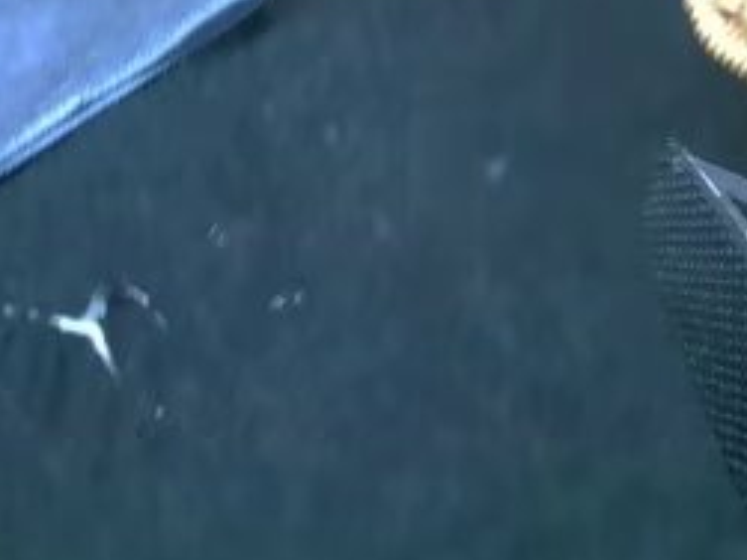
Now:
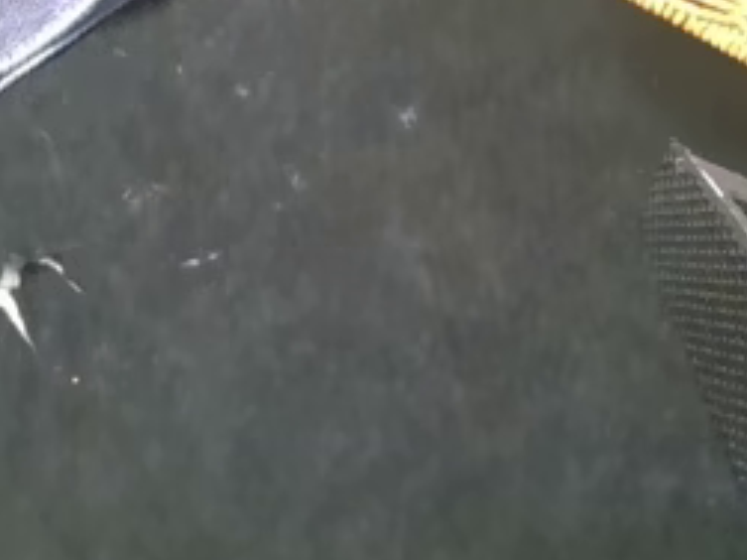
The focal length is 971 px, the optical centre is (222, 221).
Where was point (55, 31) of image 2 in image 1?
[144, 62]
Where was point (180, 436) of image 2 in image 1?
[261, 475]
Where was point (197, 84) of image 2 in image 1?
[286, 124]
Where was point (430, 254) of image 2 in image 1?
[515, 310]
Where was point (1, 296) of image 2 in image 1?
[88, 325]
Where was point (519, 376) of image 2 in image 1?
[601, 438]
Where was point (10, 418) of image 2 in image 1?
[94, 446]
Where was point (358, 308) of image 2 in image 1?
[442, 359]
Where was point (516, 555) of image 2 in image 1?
out of view
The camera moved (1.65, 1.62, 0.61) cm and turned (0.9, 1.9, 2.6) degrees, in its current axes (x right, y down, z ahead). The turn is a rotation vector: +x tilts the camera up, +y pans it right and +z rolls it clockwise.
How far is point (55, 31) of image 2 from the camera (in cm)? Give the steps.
Same point in image 1: (144, 62)
Lens distortion: small
Corrected for the turn = (144, 62) rotated by (-0.9, -1.9, -2.6) degrees = (105, 82)
Disparity in y = 82 - 31 = 51 px
Pixels from centre = 82 - 221 = -139 px
Depth = (focal length * move down - pixels from centre * move ahead) / disparity = (971 * 1.62 - (-139) * 0.61) / 51 = (1573.02 - (-84.79)) / 51 = 1657.81 / 51 = 32.5 cm
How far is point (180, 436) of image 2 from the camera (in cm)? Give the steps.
Same point in image 1: (261, 475)
Lens distortion: small
Corrected for the turn = (261, 475) rotated by (-0.9, -1.9, -2.6) degrees = (241, 490)
Disparity in x = 241 - 180 = 61 px
Pixels from centre = 241 - 222 = 19 px
Depth = (focal length * move right - pixels from centre * move ahead) / disparity = (971 * 1.65 - 19 * 0.61) / 61 = (1602.15 - 11.59) / 61 = 1590.56 / 61 = 26.1 cm
